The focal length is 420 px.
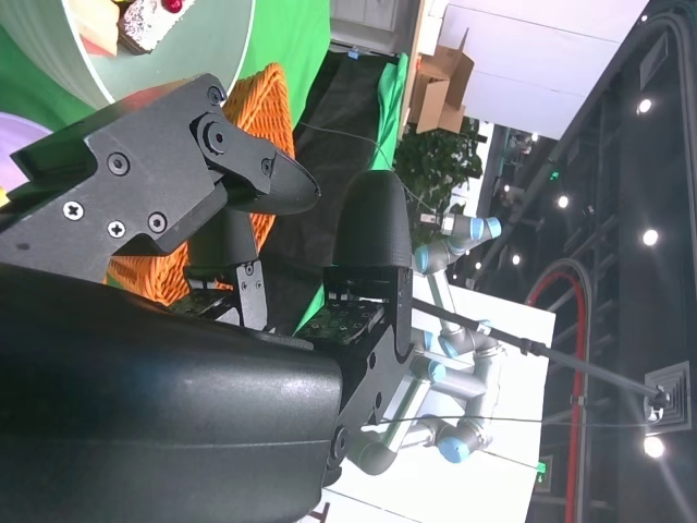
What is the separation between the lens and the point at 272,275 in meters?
1.034

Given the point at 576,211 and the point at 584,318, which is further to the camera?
the point at 576,211

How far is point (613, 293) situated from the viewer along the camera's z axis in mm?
3608

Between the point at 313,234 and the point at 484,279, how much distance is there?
4.229 m

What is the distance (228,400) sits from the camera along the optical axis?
2.96 inches

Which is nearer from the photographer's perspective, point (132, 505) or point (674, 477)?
point (132, 505)

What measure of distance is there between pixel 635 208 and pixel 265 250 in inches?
136.95

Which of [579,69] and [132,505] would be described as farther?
[579,69]

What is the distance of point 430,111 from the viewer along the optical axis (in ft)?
7.163

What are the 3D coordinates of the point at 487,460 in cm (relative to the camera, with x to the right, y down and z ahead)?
(56.7, 85.5, 179.8)

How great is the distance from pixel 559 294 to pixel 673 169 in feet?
6.283

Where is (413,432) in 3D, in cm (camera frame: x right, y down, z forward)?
(22.2, 65.3, 160.7)

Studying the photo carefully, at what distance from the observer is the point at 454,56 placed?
81.46 inches

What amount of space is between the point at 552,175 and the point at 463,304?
11.158ft

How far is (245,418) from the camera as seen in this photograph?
78 millimetres

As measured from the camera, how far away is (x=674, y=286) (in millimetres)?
2818

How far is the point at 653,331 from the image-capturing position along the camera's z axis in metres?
2.932

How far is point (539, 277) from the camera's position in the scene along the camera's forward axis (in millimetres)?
4829

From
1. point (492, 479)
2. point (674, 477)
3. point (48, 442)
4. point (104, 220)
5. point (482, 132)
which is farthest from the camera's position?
point (482, 132)

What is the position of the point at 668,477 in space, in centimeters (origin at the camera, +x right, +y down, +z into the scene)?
(189.0, 131.0, 252.6)

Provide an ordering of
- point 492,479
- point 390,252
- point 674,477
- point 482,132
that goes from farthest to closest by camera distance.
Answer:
point 482,132, point 674,477, point 492,479, point 390,252

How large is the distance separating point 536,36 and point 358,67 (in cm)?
122.8

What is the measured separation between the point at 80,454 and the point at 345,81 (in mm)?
1310
